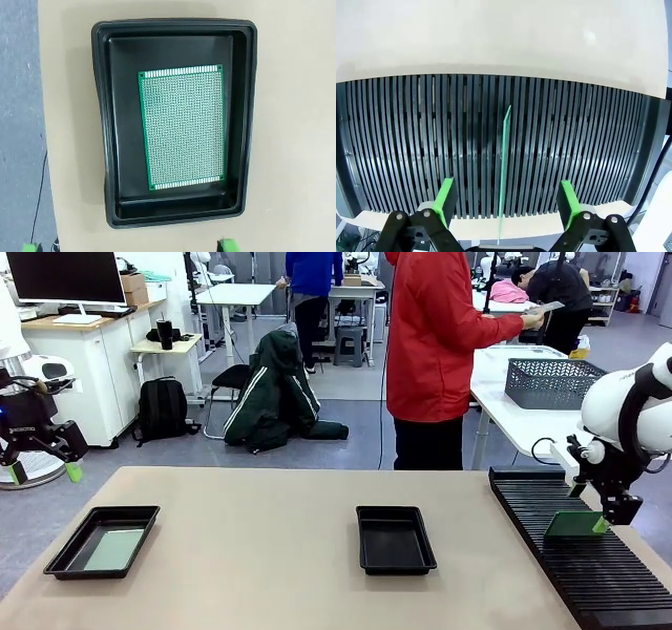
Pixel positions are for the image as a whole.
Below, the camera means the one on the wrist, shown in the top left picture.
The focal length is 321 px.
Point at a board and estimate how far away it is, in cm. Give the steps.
Pixel: (182, 127)
Opposite edges: (143, 131), (224, 123)
Span in the image = sqrt((224 - 143)^2 + (131 - 123)^2) = 81 px
Actual span ≈ 7.9 cm
Distance from the camera = focal length * actual span / span in the image = 321 * 7.9 / 81 = 31.3 cm
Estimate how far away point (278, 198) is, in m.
0.347
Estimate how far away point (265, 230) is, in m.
0.361
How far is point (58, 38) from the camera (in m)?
0.269
